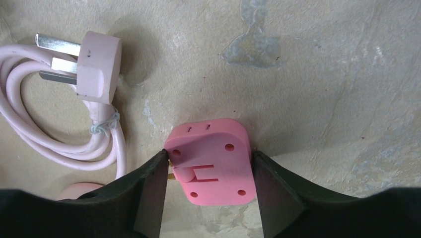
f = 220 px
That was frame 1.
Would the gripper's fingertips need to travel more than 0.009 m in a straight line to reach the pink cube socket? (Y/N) Y
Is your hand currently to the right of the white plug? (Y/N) Y
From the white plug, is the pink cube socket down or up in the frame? down
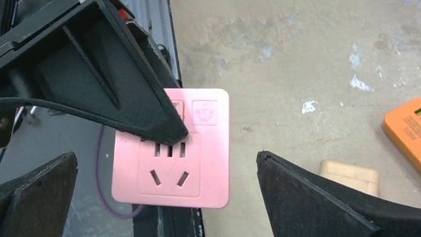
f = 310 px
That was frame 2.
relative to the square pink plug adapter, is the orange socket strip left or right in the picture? right
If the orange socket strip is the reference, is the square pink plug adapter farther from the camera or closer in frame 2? closer
